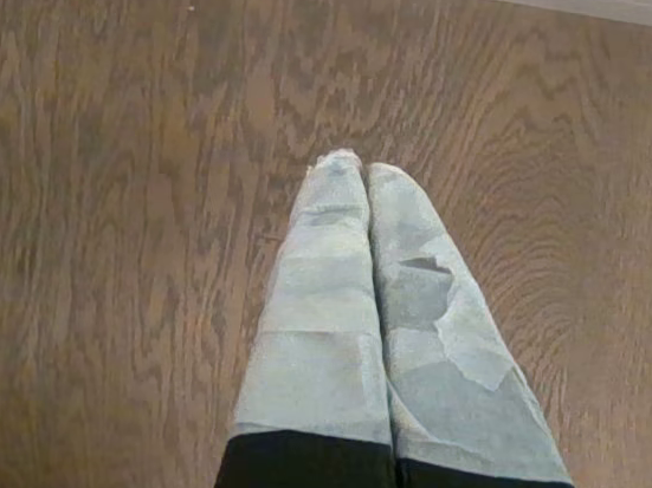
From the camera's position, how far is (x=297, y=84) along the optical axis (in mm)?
612

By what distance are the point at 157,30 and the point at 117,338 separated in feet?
0.82

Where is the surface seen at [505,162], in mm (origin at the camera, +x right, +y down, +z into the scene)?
(143, -66, 621)

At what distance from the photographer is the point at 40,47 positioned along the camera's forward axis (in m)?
0.60

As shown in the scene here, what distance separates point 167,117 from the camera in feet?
1.99

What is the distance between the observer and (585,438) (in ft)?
2.06

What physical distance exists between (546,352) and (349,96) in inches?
10.18

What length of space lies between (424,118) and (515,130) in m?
0.07

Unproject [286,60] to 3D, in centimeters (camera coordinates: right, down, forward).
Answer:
(-3.2, -14.7, 61.2)

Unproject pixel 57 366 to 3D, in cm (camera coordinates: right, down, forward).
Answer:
(-21.2, 9.7, 59.6)

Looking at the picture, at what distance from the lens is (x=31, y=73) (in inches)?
23.60

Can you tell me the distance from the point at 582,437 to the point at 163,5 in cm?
48.3

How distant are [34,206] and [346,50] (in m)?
0.28

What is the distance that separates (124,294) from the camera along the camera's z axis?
1.971ft

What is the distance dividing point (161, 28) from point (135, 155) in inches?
4.11

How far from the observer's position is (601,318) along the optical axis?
62.7cm

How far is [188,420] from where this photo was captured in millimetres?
602

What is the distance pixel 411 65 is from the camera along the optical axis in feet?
2.02
